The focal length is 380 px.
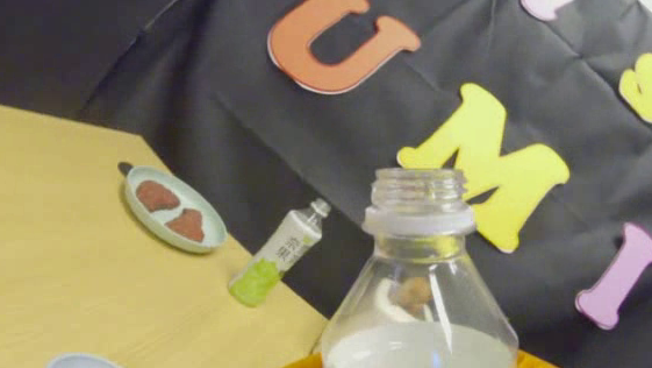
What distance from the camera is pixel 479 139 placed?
768 millimetres

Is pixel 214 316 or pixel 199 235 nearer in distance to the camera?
pixel 214 316

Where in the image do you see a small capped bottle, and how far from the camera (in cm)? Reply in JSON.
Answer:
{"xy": [279, 252], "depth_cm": 54.0}

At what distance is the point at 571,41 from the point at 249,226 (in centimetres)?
95.4

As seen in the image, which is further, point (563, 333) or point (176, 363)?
point (563, 333)

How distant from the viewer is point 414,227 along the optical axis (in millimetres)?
98

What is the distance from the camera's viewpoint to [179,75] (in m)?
0.816

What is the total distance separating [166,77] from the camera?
82.0cm

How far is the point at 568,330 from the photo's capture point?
685mm

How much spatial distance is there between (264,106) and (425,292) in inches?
29.69

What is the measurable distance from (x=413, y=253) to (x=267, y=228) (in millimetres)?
695

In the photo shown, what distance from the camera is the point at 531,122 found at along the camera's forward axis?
764 millimetres

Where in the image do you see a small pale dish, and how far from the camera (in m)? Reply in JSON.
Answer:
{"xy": [173, 210], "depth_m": 0.648}

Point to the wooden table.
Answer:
[8, 240]

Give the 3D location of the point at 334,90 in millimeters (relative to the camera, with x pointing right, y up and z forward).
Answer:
(10, 231, 792)

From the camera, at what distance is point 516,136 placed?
0.763m

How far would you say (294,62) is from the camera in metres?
0.802

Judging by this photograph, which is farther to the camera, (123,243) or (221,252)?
(221,252)

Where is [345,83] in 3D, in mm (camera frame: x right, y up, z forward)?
(34, 250, 792)

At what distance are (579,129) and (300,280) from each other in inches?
29.89
